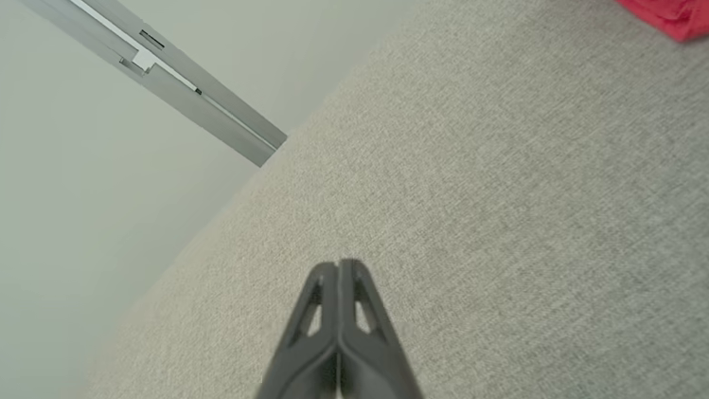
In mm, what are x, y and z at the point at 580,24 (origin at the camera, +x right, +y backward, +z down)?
(104, -228, -80)

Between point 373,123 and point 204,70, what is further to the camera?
point 204,70

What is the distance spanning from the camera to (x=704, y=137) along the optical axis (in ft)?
0.526

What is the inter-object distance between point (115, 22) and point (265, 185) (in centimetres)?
42.7

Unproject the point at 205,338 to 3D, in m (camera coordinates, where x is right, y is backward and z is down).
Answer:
(-0.102, -0.309, 0.096)

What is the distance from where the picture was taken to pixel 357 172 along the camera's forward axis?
0.951ft

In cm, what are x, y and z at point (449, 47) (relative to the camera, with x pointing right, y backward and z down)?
(5.8, -29.9, -9.2)

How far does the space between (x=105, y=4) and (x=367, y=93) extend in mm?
484

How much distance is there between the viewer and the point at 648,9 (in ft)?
0.655

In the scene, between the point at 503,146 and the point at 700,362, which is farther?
the point at 503,146

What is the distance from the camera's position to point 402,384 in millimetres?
70

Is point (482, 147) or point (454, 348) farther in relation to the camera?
point (482, 147)

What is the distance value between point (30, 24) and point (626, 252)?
2.427ft

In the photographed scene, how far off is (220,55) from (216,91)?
5.5 cm

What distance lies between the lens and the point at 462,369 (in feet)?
0.562

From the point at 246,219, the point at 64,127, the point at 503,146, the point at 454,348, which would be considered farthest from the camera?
the point at 64,127

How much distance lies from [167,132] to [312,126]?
1.422 ft

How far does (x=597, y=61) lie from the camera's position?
8.19 inches

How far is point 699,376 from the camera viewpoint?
0.417 feet

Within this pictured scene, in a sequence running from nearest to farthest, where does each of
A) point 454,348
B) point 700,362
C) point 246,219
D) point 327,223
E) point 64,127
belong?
point 700,362 < point 454,348 < point 327,223 < point 246,219 < point 64,127

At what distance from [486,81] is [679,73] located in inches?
3.50

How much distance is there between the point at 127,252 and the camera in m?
0.823

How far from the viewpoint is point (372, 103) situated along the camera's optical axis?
0.332 m
